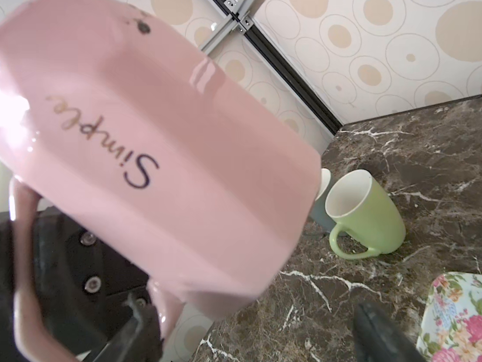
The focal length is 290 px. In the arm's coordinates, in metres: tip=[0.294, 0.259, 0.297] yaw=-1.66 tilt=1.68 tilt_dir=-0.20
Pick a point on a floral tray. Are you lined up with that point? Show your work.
Floral tray: pixel (481, 342)
Going straight down, the gripper lands at: (256, 316)
Offset right in the picture ≈ 0.036 m
Offset up in the picture ≈ 0.137 m, after correcting for the viewing angle (in raw pixels, the point is below the landing spot)
Picture right, in the arm's axes = (cos(yaw), sin(yaw)) = (cos(-1.66), sin(-1.66)) = (-0.089, -0.996)
Picture up, in the arm's axes = (-sin(yaw), cos(yaw)) = (0.996, -0.089)
Move = offset right × picture right + offset up × picture up = 0.036 × (-0.089, -0.996) + 0.137 × (0.996, -0.089) = (0.133, -0.048) m
Target = tip + move = (0.294, 0.259) + (0.133, -0.048) = (0.427, 0.211) m
Distance to move = √(0.133² + (-0.048)²) = 0.141 m
Lined up (within 0.02 m)? 0.141 ≥ 0.02, so no
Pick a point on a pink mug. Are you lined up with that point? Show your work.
Pink mug: pixel (124, 129)
Going straight down, the gripper lands at: (256, 316)
Offset right in the picture ≈ 0.012 m, after correcting for the viewing angle (in raw pixels, the point is left of the landing spot)
Offset up in the picture ≈ 0.007 m
Picture right, in the arm's axes = (cos(yaw), sin(yaw)) = (cos(-1.66), sin(-1.66)) = (-0.089, -0.996)
Picture up, in the arm's axes = (-sin(yaw), cos(yaw)) = (0.996, -0.089)
Move = offset right × picture right + offset up × picture up = 0.012 × (-0.089, -0.996) + 0.007 × (0.996, -0.089) = (0.006, -0.013) m
Target = tip + move = (0.294, 0.259) + (0.006, -0.013) = (0.300, 0.246) m
Distance to move = √(0.006² + (-0.013)²) = 0.014 m
Lined up (within 0.02 m)? 0.014 < 0.02, so yes
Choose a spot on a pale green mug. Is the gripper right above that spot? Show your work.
Pale green mug: pixel (362, 209)
Going straight down, the gripper lands at: (256, 316)
Offset right in the picture ≈ 0.023 m
Offset up in the picture ≈ 0.273 m
Picture right, in the arm's axes = (cos(yaw), sin(yaw)) = (cos(-1.66), sin(-1.66)) = (-0.089, -0.996)
Picture up, in the arm's axes = (-sin(yaw), cos(yaw)) = (0.996, -0.089)
Move = offset right × picture right + offset up × picture up = 0.023 × (-0.089, -0.996) + 0.273 × (0.996, -0.089) = (0.270, -0.047) m
Target = tip + move = (0.294, 0.259) + (0.270, -0.047) = (0.564, 0.212) m
Distance to move = √(0.270² + (-0.047)²) = 0.274 m
Lined up (within 0.02 m)? 0.274 ≥ 0.02, so no
